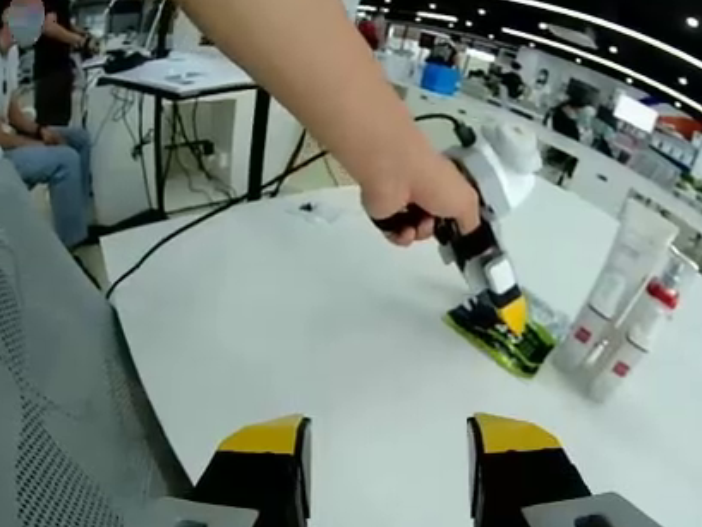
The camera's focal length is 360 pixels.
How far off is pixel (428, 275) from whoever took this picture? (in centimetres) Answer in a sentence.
Relative to the camera, pixel (428, 275) sits at a depth of 46.2 centimetres.

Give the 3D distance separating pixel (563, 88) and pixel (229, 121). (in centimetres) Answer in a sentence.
The distance of pixel (563, 88) from pixel (229, 121) is about 460.1 centimetres.

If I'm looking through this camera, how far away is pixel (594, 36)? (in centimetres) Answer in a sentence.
From the lens, pixel (594, 36) is about 360.6 centimetres away.

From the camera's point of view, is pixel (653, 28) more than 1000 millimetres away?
yes

